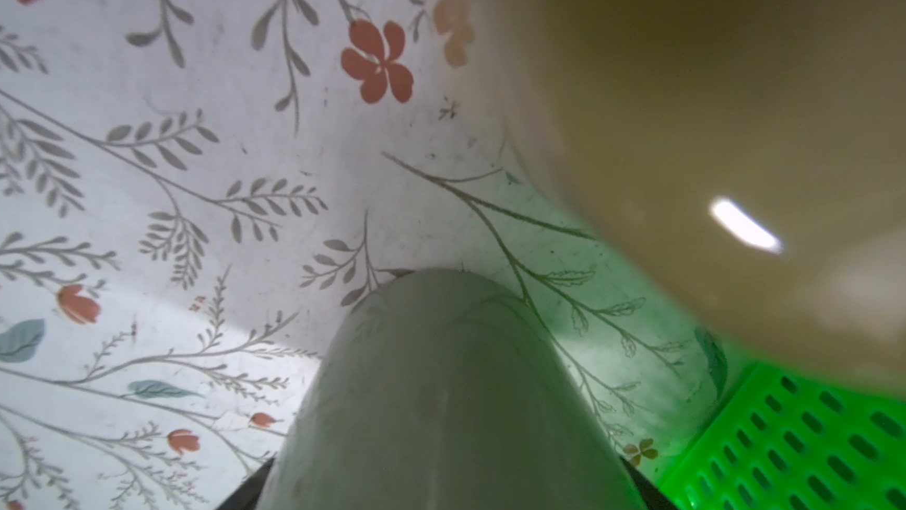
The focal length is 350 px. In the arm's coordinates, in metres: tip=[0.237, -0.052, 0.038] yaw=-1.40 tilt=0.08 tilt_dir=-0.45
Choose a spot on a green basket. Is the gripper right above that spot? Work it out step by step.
Green basket: pixel (829, 482)
Spot straight below the gripper: (451, 385)
Gap right in the image ≈ 0.097 m
Gap up in the image ≈ 0.001 m
Image right, in the arm's axes = (cos(yaw), sin(yaw)) = (cos(-1.40), sin(-1.40)) = (0.170, -0.985)
Image up, in the arm's axes = (-sin(yaw), cos(yaw)) = (0.985, 0.170)
Move = gap right × image right + gap up × image up = 0.097 × (0.170, -0.985) + 0.001 × (0.985, 0.170) = (0.017, -0.095) m
Goal = tip + move = (0.237, -0.052) + (0.017, -0.095) = (0.254, -0.147) m
Distance to move = √(0.017² + (-0.095)²) = 0.097 m
Lined up (within 0.02 m)? 0.097 ≥ 0.02, so no
